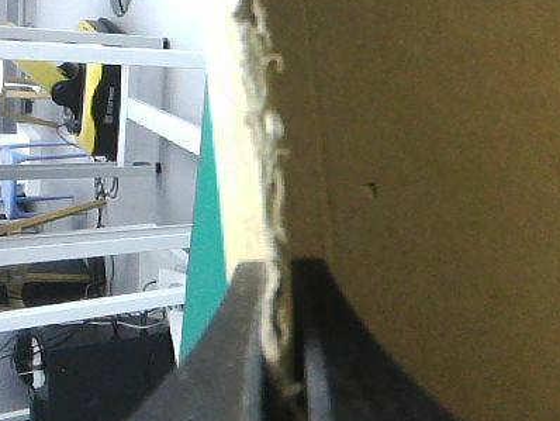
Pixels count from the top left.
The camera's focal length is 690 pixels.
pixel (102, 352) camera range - 2.2 metres
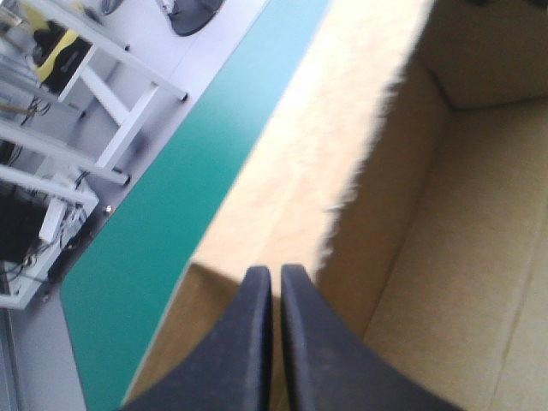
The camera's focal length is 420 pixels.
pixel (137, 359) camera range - 0.6 metres
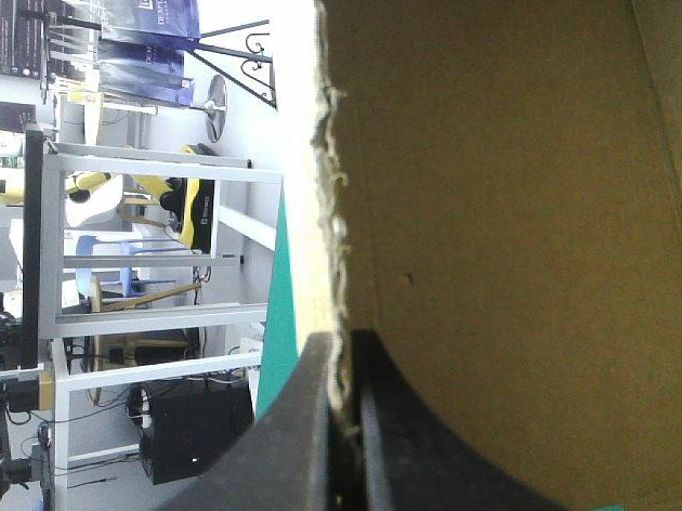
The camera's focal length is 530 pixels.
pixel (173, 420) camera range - 2.1 metres
